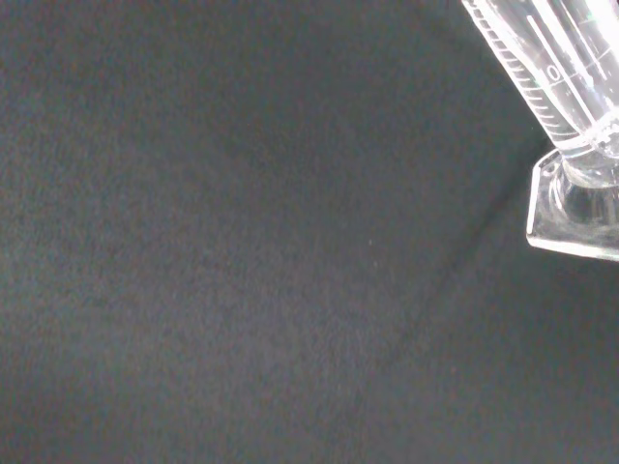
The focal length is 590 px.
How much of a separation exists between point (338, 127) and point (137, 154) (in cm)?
9.7

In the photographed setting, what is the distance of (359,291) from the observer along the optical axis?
321 millimetres

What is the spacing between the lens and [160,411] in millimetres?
319

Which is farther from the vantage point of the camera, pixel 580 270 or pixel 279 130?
pixel 580 270

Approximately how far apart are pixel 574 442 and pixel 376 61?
27.3 centimetres

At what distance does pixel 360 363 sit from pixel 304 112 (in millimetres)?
144

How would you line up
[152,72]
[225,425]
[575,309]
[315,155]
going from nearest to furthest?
[152,72], [315,155], [225,425], [575,309]

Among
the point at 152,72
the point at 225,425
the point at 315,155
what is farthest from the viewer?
the point at 225,425

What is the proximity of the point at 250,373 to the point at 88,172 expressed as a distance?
135 millimetres

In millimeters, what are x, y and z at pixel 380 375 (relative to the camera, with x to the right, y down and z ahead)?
(39, 82, 339)

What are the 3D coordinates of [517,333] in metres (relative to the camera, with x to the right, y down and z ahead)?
(0.120, 0.059, 0.348)

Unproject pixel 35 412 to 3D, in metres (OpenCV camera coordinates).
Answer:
(-0.142, 0.092, 0.306)

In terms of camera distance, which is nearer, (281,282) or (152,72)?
(152,72)

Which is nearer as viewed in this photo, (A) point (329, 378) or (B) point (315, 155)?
(B) point (315, 155)

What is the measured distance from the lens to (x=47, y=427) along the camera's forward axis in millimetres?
310

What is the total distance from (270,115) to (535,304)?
0.619ft

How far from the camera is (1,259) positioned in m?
0.281

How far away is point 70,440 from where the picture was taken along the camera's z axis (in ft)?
1.030

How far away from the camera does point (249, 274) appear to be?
0.306 metres

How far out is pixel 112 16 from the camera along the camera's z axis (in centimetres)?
25.9

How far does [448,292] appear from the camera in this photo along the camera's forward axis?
1.087 ft

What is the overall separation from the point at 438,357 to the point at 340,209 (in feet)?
0.358

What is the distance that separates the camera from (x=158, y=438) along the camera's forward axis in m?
0.324
